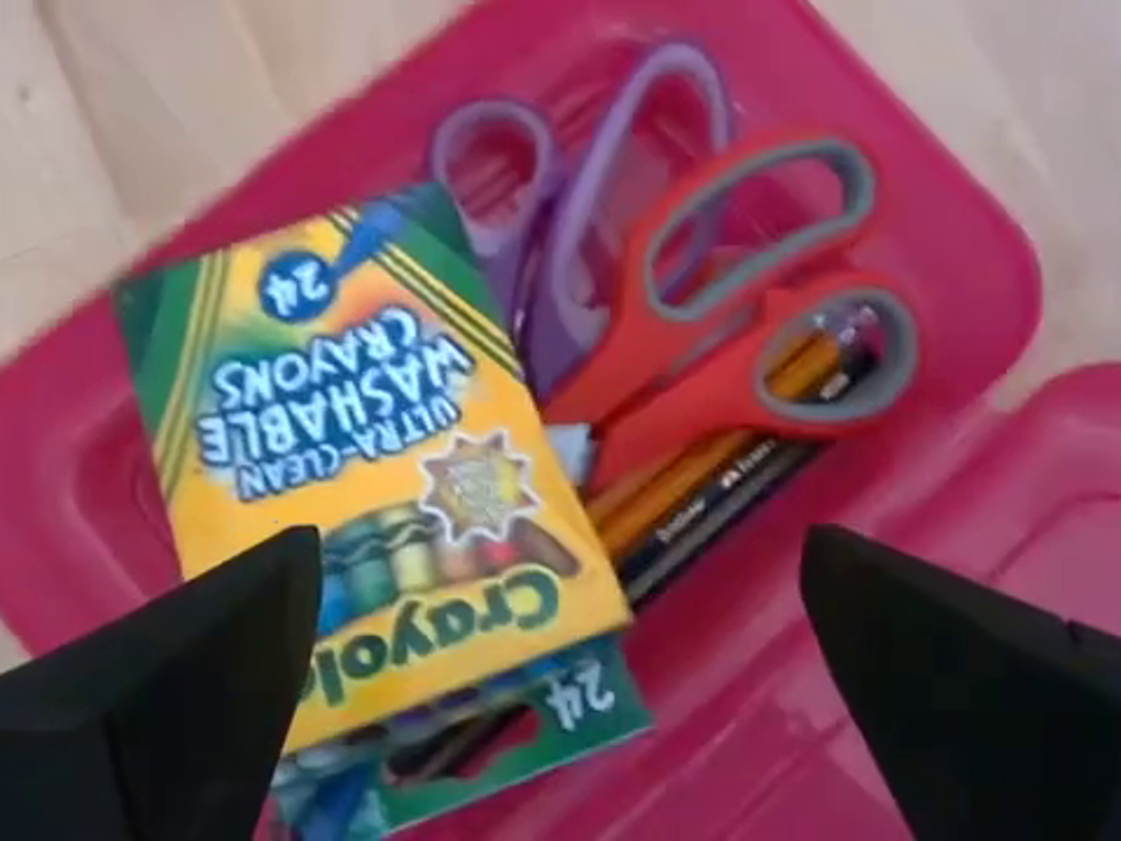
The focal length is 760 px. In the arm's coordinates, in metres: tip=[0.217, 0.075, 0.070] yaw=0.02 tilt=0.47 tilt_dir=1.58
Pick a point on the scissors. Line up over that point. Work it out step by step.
Scissors: pixel (715, 258)
Spot straight below the gripper: (549, 544)
Offset right in the image ≈ 0.040 m
Offset up in the image ≈ 0.062 m
Image right, in the arm's axes = (cos(yaw), sin(yaw)) = (cos(0.02), sin(0.02)) = (1.000, 0.020)
Image up, in the arm's axes = (-sin(yaw), cos(yaw)) = (-0.020, 1.000)
Move = offset right × image right + offset up × image up = 0.040 × (1.000, 0.020) + 0.062 × (-0.020, 1.000) = (0.039, 0.063) m
Goal = tip + move = (0.217, 0.075) + (0.039, 0.063) = (0.256, 0.138) m
Distance to move = √(0.039² + 0.063²) = 0.074 m
Lined up to begin with (within 0.02 m)? 0.074 ≥ 0.02, so no
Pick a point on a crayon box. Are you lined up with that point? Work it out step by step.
Crayon box: pixel (377, 505)
Spot straight below the gripper: (549, 544)
Offset right in the image ≈ -0.031 m
Offset up in the image ≈ 0.007 m
Image right, in the arm's axes = (cos(yaw), sin(yaw)) = (cos(0.02), sin(0.02)) = (1.000, 0.020)
Image up, in the arm's axes = (-sin(yaw), cos(yaw)) = (-0.020, 1.000)
Move = offset right × image right + offset up × image up = -0.031 × (1.000, 0.020) + 0.007 × (-0.020, 1.000) = (-0.031, 0.006) m
Goal = tip + move = (0.217, 0.075) + (-0.031, 0.006) = (0.186, 0.081) m
Distance to move = √((-0.031)² + 0.006²) = 0.032 m
Lined up (within 0.02 m)? 0.032 ≥ 0.02, so no
